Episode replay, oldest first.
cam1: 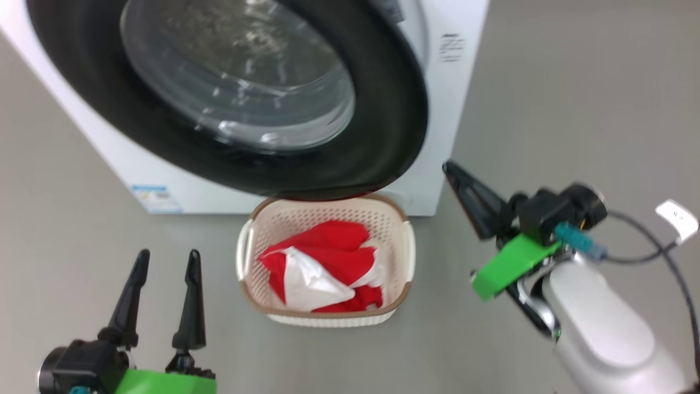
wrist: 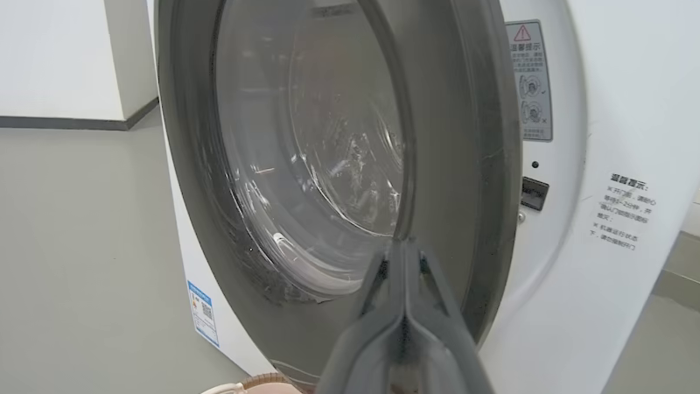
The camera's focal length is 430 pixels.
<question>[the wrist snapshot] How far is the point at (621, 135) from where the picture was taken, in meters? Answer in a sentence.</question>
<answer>It's roughly 0.243 m from the lens.</answer>
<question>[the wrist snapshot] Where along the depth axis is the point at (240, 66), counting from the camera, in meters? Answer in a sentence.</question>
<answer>It's 0.456 m away.</answer>
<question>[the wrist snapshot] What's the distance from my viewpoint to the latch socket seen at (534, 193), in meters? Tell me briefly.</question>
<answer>0.308 m.</answer>
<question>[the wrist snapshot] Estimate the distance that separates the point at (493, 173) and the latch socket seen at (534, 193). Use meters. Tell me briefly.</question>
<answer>Roughly 0.128 m in a straight line.</answer>
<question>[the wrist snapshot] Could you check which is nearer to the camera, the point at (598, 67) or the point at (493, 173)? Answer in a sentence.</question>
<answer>The nearer one is the point at (493, 173).</answer>
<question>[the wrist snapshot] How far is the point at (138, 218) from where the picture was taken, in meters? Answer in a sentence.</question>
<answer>That's 1.133 m.</answer>
